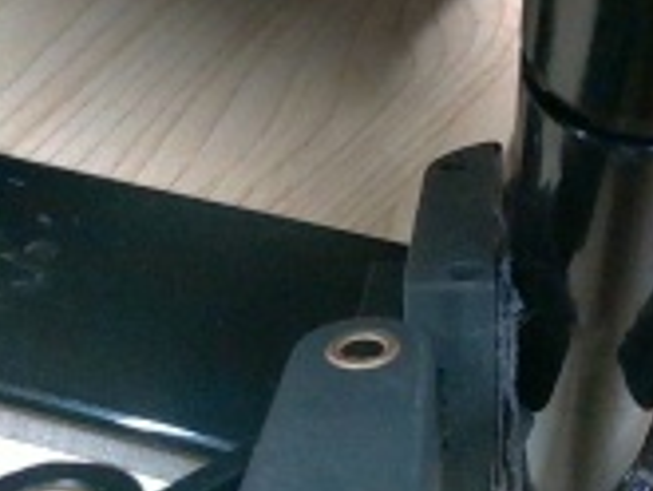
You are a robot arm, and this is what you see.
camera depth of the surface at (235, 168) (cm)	16
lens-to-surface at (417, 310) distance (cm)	8
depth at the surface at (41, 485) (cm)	7
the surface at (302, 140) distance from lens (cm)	16
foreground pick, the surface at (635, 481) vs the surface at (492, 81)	surface at (635, 481)
